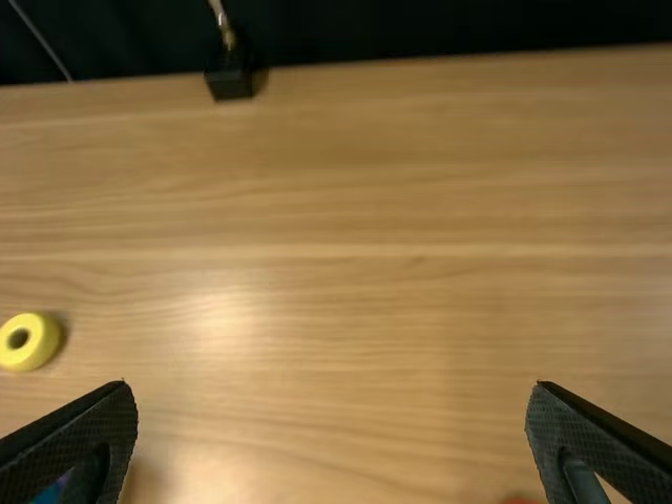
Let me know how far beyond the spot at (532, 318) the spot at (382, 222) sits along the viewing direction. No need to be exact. Along the optical axis, the spot at (382, 222) lies beyond the spot at (532, 318) by 5 centimetres.
